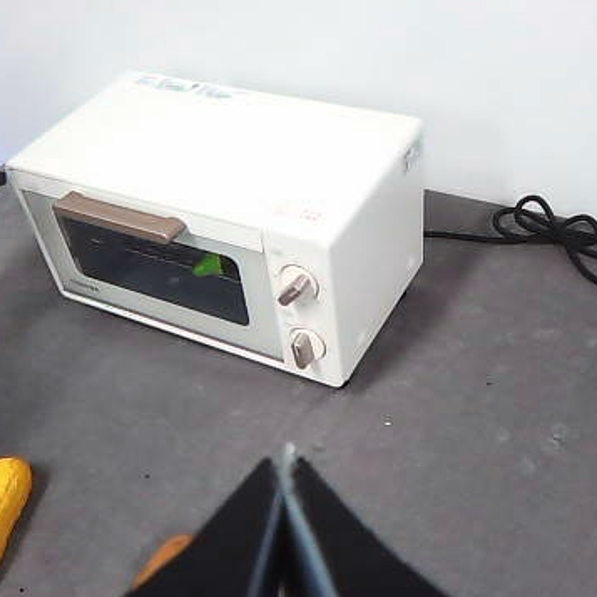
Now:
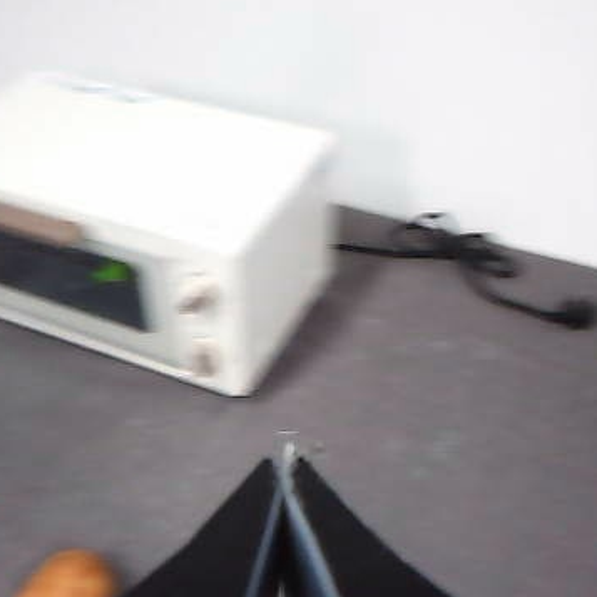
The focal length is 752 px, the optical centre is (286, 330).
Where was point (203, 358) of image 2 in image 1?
[299, 349]
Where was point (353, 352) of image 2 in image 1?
[454, 341]
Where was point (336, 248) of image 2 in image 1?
[435, 236]
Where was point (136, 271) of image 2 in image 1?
[232, 265]
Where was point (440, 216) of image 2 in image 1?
[539, 200]
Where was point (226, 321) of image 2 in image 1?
[321, 312]
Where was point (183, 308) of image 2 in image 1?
[277, 300]
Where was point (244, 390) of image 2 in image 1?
[342, 381]
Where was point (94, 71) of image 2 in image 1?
[190, 67]
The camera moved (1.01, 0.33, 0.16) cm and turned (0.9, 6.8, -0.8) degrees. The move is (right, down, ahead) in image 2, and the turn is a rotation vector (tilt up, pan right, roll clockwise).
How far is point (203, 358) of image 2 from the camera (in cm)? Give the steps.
Match in image 1: (299, 349)
Lens distortion: small
Corrected for the turn = (299, 349) rotated by (-0.9, -6.8, 0.8) degrees = (209, 361)
Shift in x = 209 - 203 = 6 px, too small to triangulate
Depth by eye ~ 68.9 cm
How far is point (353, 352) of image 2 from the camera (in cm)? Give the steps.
Match in image 1: (454, 341)
Lens distortion: small
Corrected for the turn = (454, 341) rotated by (-0.9, -6.8, 0.8) degrees = (362, 354)
Shift in x = 362 - 353 = 9 px, too small to triangulate
Depth by eye ~ 79.6 cm
